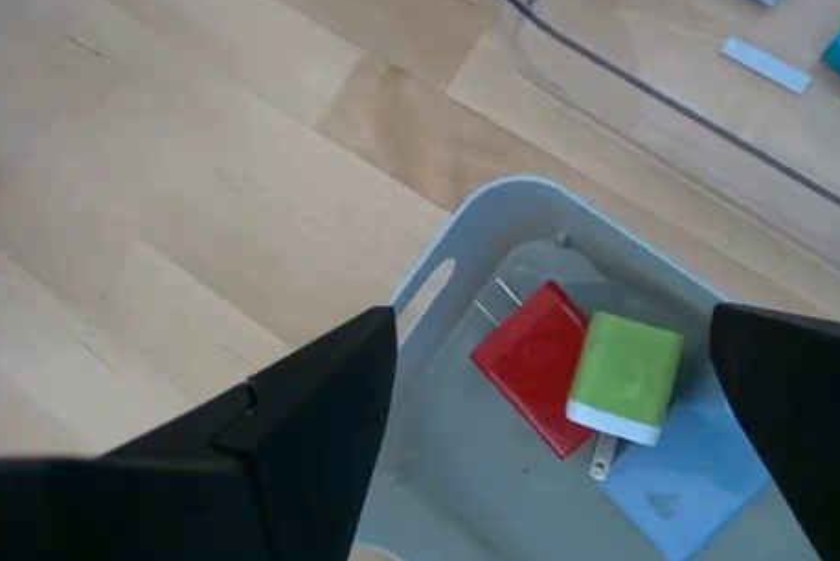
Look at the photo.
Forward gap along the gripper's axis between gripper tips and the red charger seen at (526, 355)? About 0.107 meters.
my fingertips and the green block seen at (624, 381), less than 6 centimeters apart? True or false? False.
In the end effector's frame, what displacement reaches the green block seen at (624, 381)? 0.029 meters right, 0.060 meters down and 0.072 meters forward.
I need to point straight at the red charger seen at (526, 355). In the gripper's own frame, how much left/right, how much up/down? 0.003 meters left and 0.072 meters down.
